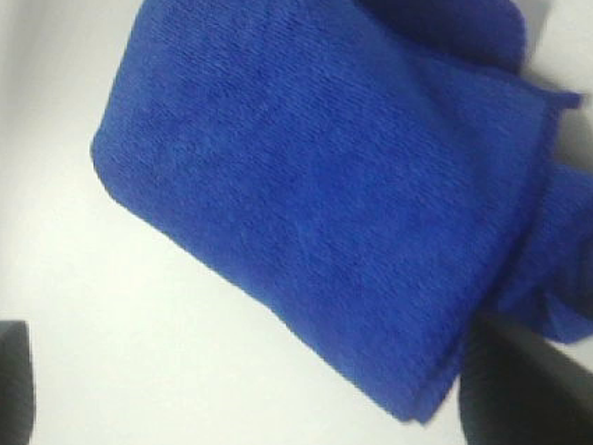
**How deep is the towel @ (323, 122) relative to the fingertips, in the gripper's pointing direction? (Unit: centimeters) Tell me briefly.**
The towel @ (323, 122): 10.2cm.

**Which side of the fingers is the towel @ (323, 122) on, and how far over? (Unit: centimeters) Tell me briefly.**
Approximately 2.7cm to the right.

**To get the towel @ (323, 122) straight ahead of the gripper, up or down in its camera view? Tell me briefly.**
It's up.

